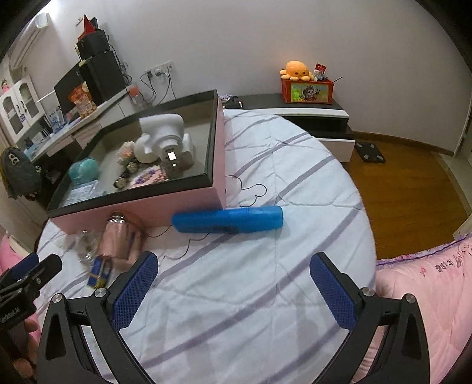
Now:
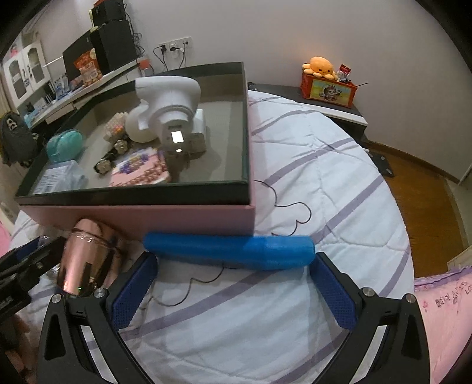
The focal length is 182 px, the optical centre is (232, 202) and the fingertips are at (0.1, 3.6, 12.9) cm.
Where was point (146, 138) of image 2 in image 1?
[151, 159]
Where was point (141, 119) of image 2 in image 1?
[146, 146]
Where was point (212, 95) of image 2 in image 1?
[196, 119]
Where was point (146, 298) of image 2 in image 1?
[161, 258]
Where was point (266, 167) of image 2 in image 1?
[236, 166]
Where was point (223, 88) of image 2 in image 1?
[204, 113]
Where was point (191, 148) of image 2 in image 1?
[182, 162]
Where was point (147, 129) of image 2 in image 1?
[151, 153]
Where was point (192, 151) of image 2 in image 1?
[184, 165]
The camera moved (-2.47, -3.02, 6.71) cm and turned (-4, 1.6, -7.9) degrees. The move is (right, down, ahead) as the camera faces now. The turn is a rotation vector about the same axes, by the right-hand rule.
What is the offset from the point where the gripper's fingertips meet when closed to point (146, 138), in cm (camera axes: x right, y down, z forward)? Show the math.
In image 1: (151, 159)
Lens distortion: too large to triangulate
Estimated depth: about 16.8 cm
Right of the camera: about -9.1 cm
Down from the camera: about -6.8 cm
From the fingertips = (right, down, depth) - fingertips = (-9.1, -6.8, 16.8) - (0.1, 3.6, 12.9) = (-9.2, -10.4, 3.9) cm
Between the fingers? no
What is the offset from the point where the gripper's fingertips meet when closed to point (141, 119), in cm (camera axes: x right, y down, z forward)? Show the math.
In image 1: (146, 146)
Lens distortion: too large to triangulate
Estimated depth: about 15.0 cm
Right of the camera: about -9.1 cm
Down from the camera: about -8.2 cm
From the fingertips = (right, down, depth) - fingertips = (-9.1, -8.2, 15.0) - (0.1, 3.6, 12.9) = (-9.2, -11.8, 2.1) cm
Between the fingers? no
